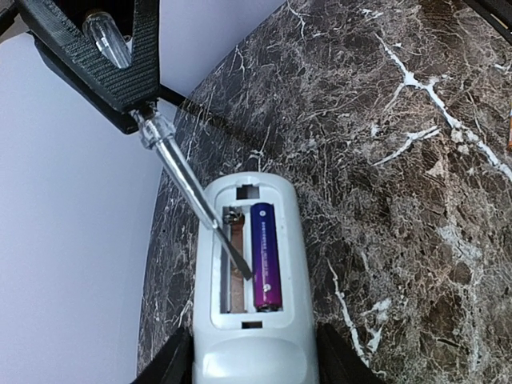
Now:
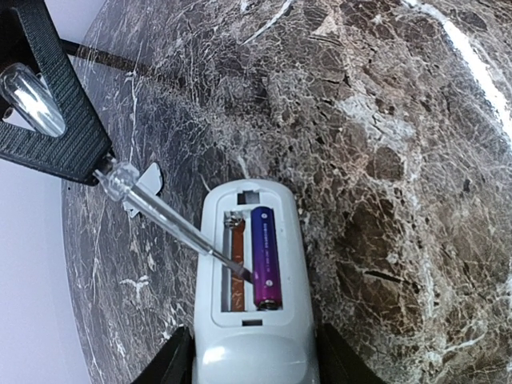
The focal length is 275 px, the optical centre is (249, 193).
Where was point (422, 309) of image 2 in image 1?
[469, 365]
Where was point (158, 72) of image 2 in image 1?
[289, 162]
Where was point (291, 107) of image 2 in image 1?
[406, 225]
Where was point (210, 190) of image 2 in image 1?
[334, 271]
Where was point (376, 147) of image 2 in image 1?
[457, 262]
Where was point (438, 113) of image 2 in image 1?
[497, 244]
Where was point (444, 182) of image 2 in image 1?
[493, 287]
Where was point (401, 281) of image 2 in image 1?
[459, 346]
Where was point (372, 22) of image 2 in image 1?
[467, 173]
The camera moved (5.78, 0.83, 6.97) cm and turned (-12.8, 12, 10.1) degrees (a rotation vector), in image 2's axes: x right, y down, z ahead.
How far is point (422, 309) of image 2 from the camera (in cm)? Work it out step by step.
Match in image 1: (469, 365)
Lens distortion: too large to triangulate
Depth ≈ 9.4 cm
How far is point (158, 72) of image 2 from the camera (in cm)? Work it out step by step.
Match in image 1: (289, 162)
Lens distortion: too large to triangulate
Depth ≈ 24.4 cm
